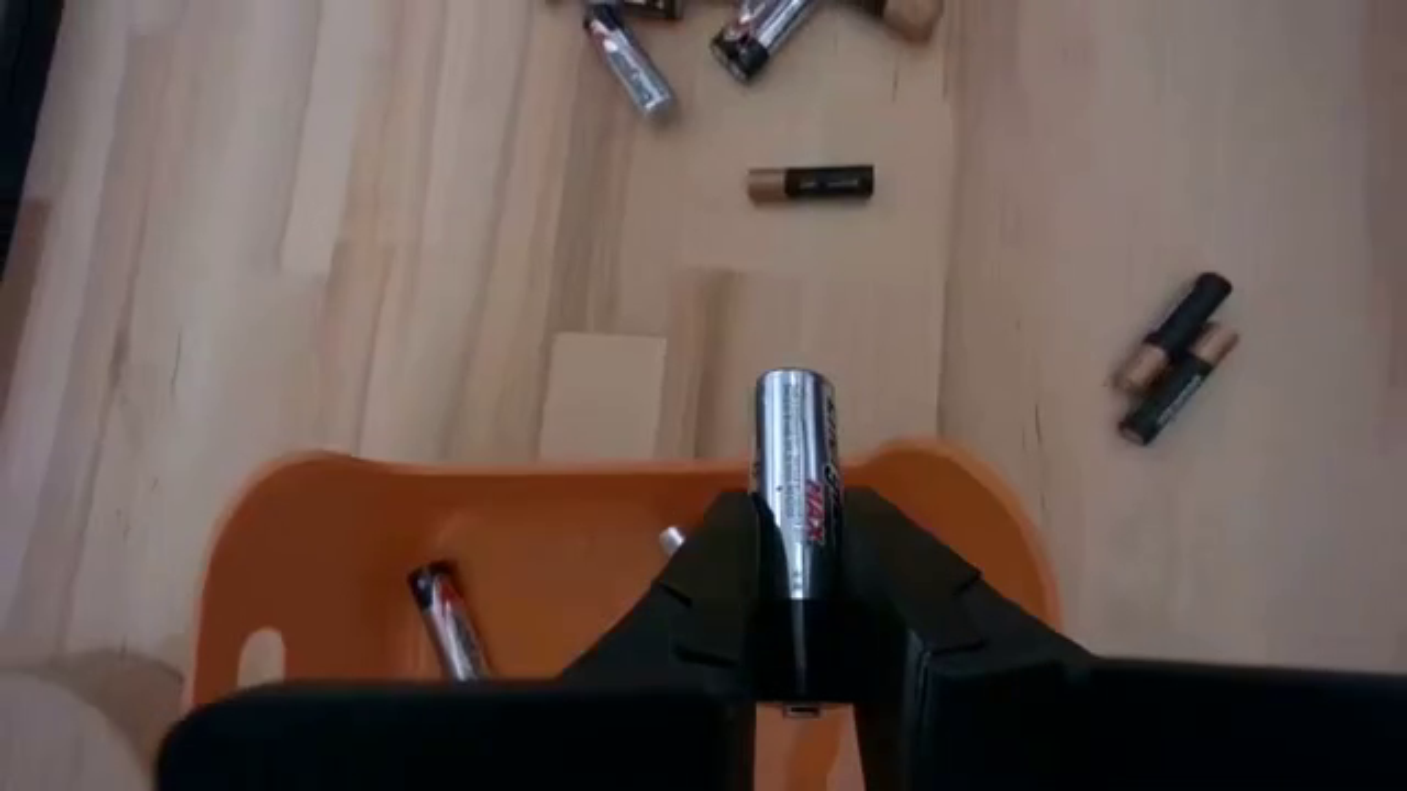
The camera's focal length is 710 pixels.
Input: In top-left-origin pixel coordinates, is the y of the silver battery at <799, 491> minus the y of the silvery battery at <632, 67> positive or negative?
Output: Positive
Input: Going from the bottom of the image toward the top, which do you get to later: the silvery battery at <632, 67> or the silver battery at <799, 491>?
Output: The silvery battery
